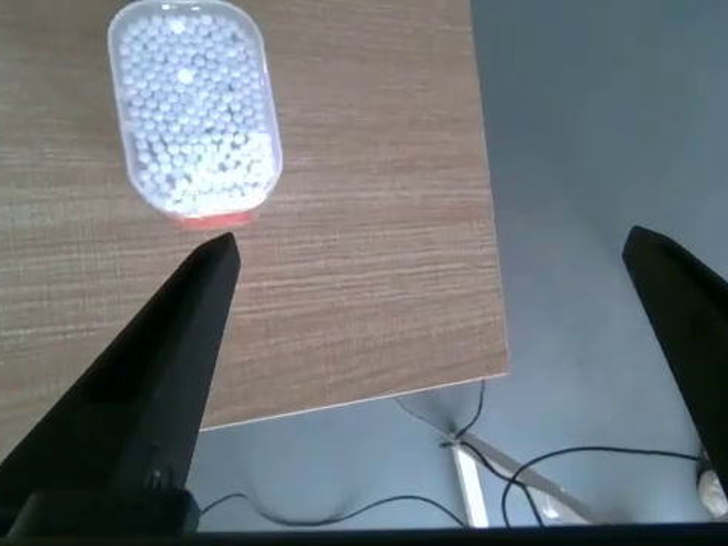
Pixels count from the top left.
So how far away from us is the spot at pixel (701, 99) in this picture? ~1.33 m
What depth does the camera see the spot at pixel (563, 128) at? ~1.21 m
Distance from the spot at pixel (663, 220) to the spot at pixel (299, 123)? ~1.28 m
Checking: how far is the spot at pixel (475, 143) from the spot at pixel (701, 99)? ~1.38 m
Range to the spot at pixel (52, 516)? ~0.06 m
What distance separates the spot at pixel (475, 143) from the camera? ~0.34 m
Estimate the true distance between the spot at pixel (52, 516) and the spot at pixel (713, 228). ~1.61 m
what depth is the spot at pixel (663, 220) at ~1.27 m
